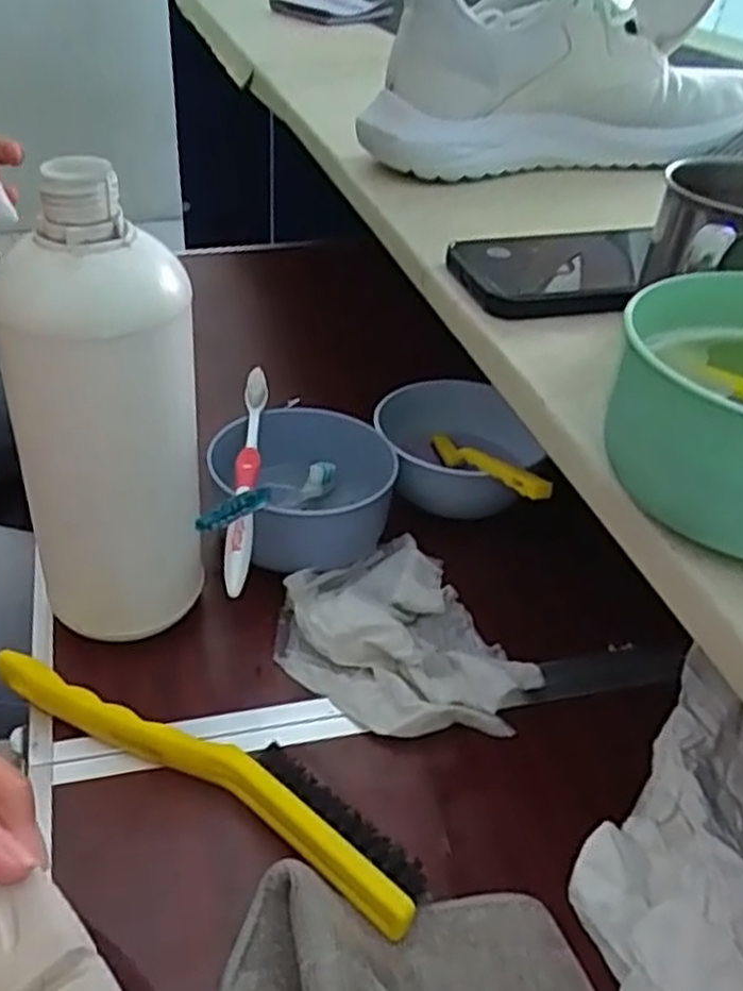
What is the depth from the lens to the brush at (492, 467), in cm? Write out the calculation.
Opposite edges: (431, 442), (552, 495)
True span parallel to the image plane ≈ 7.9 cm
Span in pixels = √((552 − 431)² + (495 − 442)²) = 132 px
Focal length ≈ 810 px
Depth = focal length × true span ÷ span in pixels = 810 × 7.9 ÷ 132 = 48.5 cm
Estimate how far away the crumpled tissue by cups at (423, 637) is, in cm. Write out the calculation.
Opposite edges: (280, 667), (539, 667)
True span parallel to the image plane ≈ 13.3 cm
Span in pixels = 539 − 280 = 259 px
Depth = focal length × true span ÷ span in pixels = 810 × 13.3 ÷ 259 = 41.6 cm
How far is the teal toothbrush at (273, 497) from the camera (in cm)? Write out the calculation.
Opposite edges: (195, 527), (336, 472)
True span parallel to the image plane ≈ 8.3 cm
Span in pixels = √((336 − 195)² + (527 − 472)²) = 151 px
Depth = focal length × true span ÷ span in pixels = 810 × 8.3 ÷ 151 = 44.5 cm
